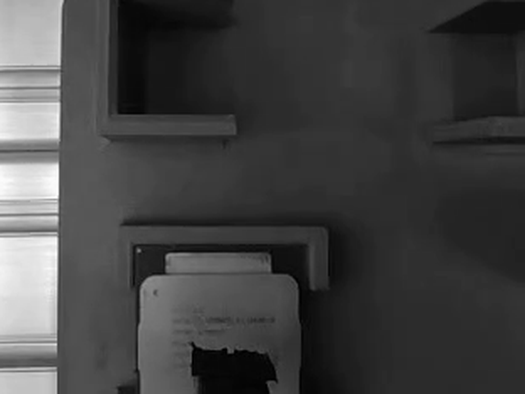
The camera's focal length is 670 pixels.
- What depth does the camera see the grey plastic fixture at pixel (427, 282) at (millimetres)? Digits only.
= 204
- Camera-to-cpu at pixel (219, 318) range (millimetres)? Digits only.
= 182
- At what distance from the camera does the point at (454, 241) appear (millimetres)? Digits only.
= 205
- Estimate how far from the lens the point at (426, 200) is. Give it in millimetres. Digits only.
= 202
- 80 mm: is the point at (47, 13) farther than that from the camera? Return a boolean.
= True
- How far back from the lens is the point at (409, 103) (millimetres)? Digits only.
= 200
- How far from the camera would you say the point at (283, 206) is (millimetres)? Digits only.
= 197
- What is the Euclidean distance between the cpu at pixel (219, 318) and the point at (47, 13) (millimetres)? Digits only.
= 102
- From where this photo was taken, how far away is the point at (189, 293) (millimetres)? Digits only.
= 181
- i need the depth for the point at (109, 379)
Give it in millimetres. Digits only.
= 191
